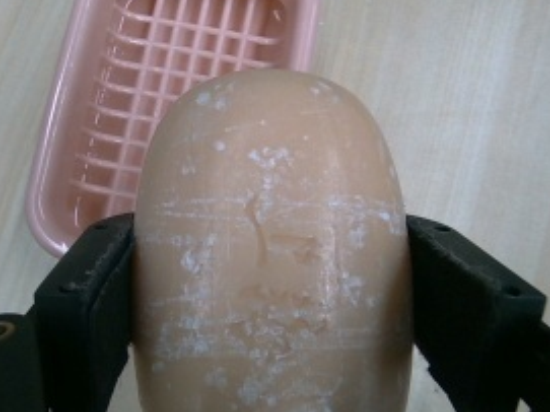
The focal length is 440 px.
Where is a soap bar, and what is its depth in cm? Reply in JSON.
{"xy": [272, 329], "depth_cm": 7.2}
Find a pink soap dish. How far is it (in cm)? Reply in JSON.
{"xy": [169, 29], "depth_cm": 17.2}
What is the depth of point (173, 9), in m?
0.173
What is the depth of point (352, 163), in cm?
8.0
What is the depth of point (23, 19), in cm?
18.7
